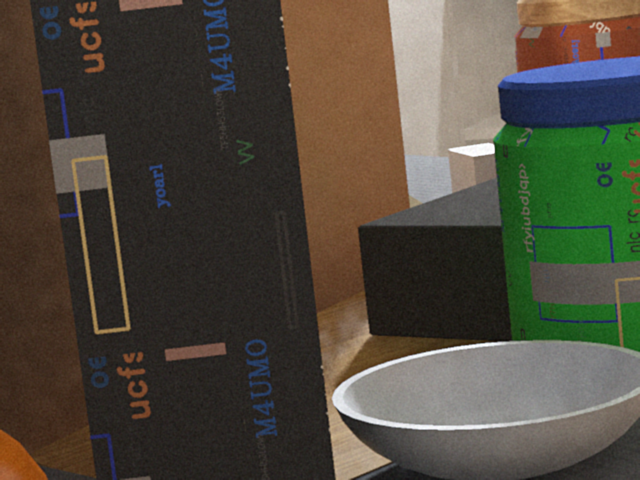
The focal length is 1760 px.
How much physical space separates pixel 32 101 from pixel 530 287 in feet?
0.577

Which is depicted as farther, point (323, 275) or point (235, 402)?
point (323, 275)

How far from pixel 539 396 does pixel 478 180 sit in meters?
0.412

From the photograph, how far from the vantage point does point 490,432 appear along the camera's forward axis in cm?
46.7

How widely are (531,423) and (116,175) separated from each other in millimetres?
129

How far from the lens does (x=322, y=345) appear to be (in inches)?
27.04

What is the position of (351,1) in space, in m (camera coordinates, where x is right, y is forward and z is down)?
(0.014, 0.778, -0.106)

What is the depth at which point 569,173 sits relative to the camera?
55.8 cm

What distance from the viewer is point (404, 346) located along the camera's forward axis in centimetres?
67.0

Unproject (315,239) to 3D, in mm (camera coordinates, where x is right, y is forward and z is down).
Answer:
(-2, 747, 0)

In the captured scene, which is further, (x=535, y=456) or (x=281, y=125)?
(x=535, y=456)

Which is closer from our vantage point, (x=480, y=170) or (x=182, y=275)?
(x=182, y=275)

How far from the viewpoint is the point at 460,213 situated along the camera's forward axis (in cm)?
68.8

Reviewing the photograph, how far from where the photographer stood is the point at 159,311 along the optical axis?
1.419ft

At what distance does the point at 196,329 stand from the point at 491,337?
0.247 m

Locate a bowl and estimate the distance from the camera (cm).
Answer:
(494, 398), 54.9 cm

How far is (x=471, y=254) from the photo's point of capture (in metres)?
0.659

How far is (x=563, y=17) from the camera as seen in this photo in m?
0.920
